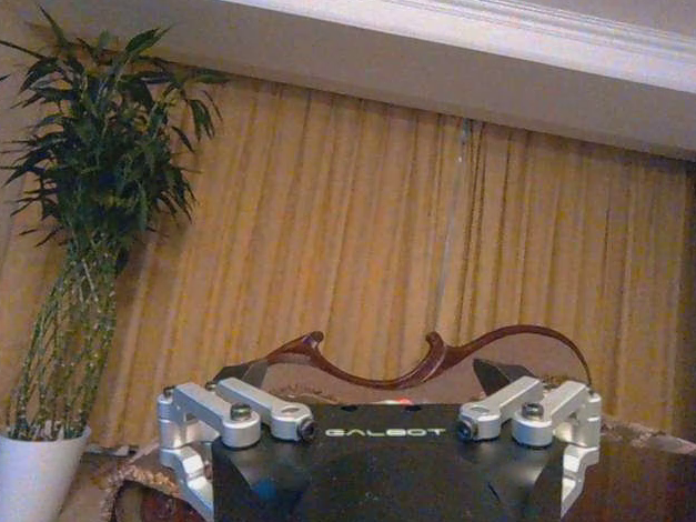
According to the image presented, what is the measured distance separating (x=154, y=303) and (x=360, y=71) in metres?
1.722

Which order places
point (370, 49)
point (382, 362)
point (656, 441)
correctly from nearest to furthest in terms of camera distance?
1. point (656, 441)
2. point (370, 49)
3. point (382, 362)

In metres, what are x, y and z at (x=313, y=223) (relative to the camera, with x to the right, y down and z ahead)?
(-0.206, -0.223, 2.622)

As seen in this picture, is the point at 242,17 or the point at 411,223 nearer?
the point at 242,17

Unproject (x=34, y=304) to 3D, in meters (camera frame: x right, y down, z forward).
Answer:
(-1.735, 0.243, 2.401)

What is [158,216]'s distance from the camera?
8.304 ft

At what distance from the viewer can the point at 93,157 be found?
1.771 m

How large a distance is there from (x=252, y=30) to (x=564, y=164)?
2062 mm

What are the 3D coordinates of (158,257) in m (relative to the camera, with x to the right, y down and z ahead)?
(-1.097, -0.023, 2.519)

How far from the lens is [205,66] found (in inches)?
100.14

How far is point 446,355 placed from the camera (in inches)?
82.47

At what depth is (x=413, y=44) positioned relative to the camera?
2014 mm

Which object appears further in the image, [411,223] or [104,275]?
[411,223]

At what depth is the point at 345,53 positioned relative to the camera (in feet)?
7.159

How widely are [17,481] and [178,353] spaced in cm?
94.6

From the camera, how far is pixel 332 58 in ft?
7.386

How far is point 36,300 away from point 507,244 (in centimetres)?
277.0

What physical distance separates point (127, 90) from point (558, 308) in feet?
8.774

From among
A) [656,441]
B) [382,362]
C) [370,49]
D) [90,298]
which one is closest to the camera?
[656,441]

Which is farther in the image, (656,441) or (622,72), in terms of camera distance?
(622,72)

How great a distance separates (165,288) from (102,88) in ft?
3.616

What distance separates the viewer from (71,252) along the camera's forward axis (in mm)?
1817

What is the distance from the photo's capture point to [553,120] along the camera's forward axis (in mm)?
2533
